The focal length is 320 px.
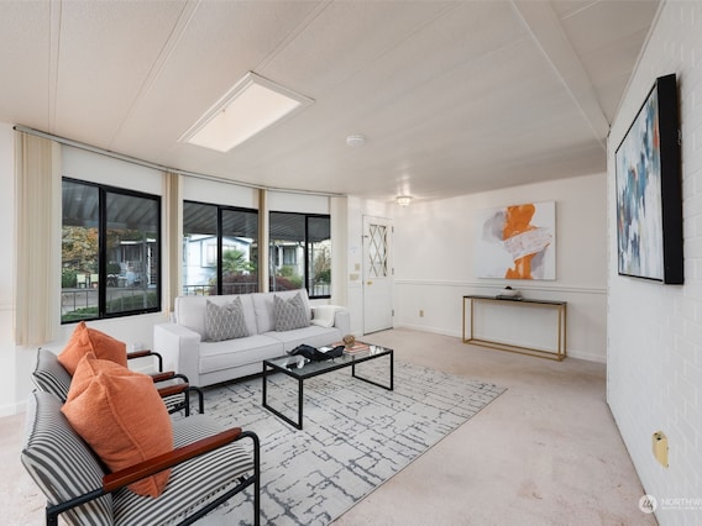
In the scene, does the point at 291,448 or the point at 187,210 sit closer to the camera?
the point at 291,448

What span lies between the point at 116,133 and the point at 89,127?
196mm

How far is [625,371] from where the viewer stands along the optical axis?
2.33 meters

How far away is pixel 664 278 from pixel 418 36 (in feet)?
5.12

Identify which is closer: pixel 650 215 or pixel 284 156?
pixel 650 215

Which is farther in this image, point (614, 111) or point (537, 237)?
point (537, 237)

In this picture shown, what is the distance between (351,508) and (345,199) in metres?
4.47

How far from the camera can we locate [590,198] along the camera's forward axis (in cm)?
436

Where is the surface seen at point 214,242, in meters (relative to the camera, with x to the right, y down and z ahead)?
(-1.91, -0.28, 4.39)

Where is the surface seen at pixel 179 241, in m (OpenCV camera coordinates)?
(-2.11, -0.26, 3.84)

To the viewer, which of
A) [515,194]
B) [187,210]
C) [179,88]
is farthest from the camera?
[515,194]

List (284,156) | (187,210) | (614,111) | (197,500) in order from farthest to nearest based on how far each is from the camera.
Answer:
(187,210), (284,156), (614,111), (197,500)

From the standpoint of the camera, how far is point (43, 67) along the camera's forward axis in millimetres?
1823

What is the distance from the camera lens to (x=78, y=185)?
124 inches

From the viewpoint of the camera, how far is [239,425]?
98.0 inches

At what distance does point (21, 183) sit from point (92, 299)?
124 centimetres

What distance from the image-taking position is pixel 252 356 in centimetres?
321

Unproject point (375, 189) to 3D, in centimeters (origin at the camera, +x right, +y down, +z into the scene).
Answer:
(36, -115, 508)

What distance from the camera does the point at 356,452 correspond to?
2.18 metres

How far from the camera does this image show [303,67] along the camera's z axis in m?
1.88

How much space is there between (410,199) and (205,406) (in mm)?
4239

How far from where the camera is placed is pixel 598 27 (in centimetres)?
169

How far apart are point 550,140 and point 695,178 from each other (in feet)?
7.13
